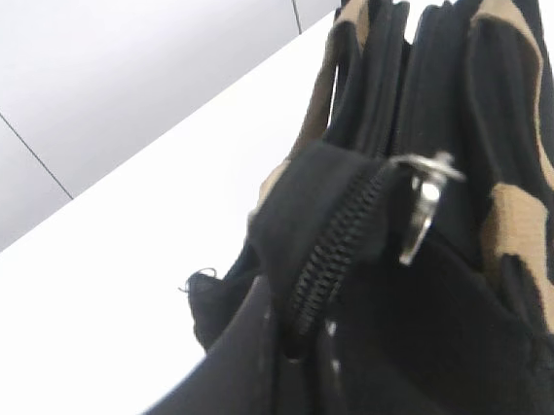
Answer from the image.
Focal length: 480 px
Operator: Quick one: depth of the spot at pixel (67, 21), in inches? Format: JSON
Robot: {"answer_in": 17.9}
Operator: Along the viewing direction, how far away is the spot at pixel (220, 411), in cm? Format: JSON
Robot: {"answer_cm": 6.7}
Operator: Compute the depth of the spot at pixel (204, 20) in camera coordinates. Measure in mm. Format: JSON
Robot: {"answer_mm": 540}
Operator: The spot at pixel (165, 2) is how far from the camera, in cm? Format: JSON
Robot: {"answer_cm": 50.6}
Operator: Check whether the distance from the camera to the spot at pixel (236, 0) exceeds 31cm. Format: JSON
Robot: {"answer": true}
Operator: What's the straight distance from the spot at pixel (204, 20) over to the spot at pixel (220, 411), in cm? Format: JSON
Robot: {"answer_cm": 53.6}
